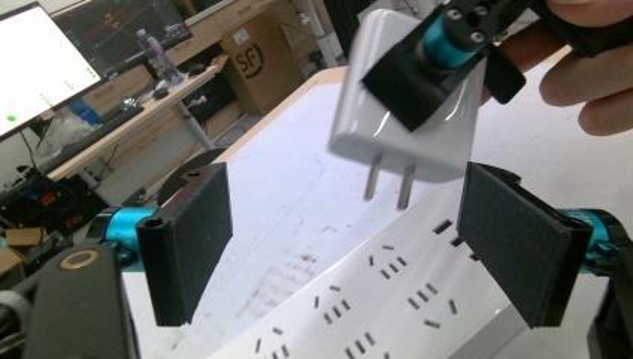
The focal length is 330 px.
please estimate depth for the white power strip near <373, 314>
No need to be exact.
176 mm
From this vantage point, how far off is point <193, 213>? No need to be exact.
79 mm
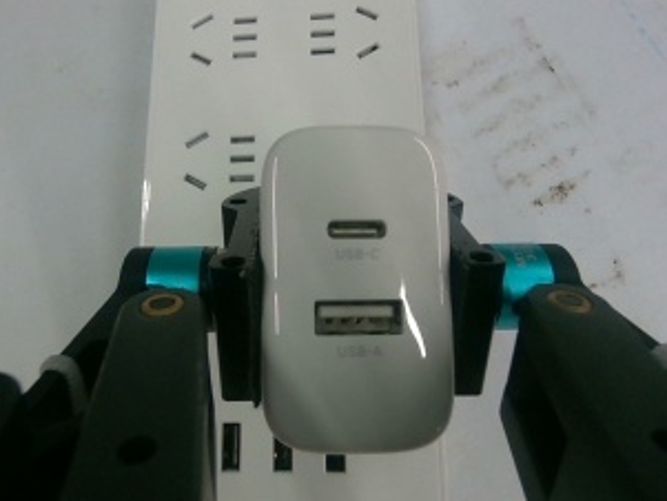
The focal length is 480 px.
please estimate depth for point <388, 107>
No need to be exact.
149 mm
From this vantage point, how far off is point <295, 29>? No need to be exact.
155 mm
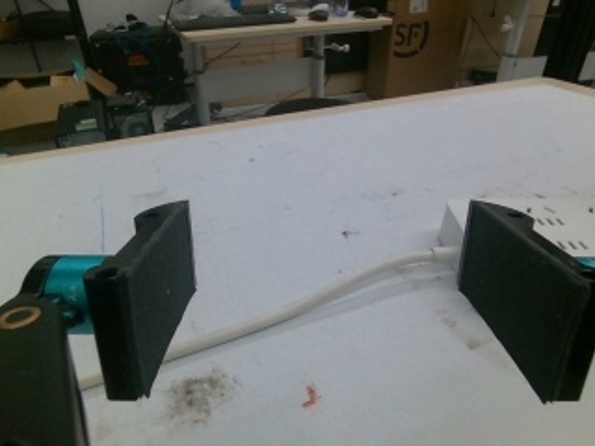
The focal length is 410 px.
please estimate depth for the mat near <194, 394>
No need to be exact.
194 mm
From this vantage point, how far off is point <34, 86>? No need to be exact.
2167 mm
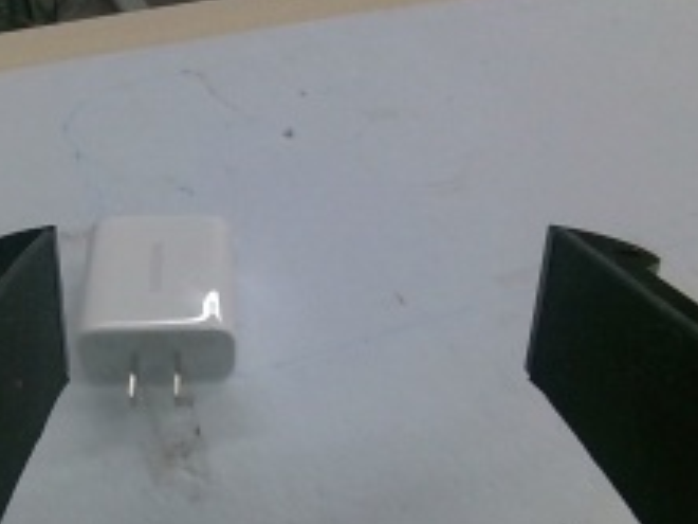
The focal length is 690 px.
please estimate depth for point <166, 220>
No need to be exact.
223 mm
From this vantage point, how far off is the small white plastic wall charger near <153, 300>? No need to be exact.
198 mm
